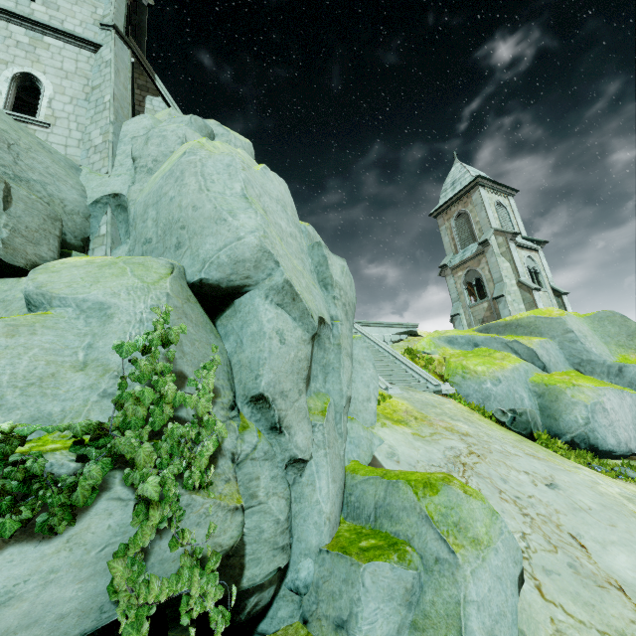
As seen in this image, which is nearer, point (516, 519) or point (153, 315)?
point (153, 315)

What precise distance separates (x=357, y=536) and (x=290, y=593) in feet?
4.19

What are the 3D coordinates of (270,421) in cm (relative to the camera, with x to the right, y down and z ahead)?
(-70, 154, 472)

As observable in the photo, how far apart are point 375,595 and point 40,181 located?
35.8 ft

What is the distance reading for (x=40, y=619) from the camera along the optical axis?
2076 millimetres

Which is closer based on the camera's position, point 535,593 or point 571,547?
point 535,593

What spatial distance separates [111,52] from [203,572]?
15906 millimetres

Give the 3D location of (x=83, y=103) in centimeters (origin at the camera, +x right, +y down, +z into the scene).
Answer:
(-807, -738, 1096)

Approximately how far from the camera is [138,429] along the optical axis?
2.81 meters

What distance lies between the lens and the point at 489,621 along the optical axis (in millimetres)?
4082

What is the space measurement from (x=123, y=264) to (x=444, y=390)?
1120 centimetres

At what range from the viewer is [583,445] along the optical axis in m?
11.9

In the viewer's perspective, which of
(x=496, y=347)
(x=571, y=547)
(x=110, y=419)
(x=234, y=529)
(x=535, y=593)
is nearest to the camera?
(x=110, y=419)

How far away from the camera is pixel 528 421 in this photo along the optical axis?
33.0ft

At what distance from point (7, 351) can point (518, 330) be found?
2067 centimetres

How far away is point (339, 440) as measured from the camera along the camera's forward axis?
6.01 meters

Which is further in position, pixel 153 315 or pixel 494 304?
pixel 494 304

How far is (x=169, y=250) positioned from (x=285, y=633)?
19.9ft

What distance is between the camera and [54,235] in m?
7.09

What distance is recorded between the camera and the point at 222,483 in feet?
11.6

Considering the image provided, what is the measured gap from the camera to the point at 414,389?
39.3 feet

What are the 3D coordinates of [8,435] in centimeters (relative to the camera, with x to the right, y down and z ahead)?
(-212, 81, 218)

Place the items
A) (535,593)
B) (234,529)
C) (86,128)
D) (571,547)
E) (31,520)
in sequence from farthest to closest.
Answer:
(86,128), (571,547), (535,593), (234,529), (31,520)
